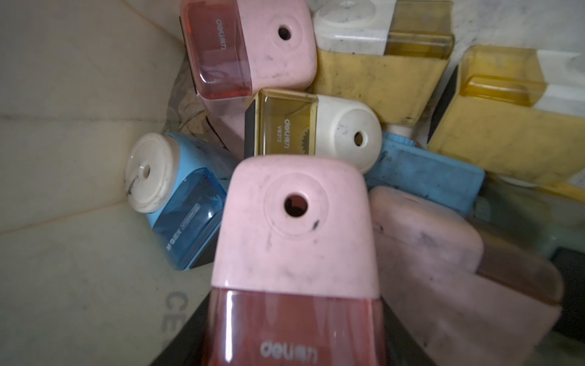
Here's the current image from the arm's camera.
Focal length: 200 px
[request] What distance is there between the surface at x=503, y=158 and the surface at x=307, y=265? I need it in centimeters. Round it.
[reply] 15 centimeters.
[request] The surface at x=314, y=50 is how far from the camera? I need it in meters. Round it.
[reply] 0.14 meters.
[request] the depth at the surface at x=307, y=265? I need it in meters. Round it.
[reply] 0.07 meters.
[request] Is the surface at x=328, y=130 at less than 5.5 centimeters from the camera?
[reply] No.
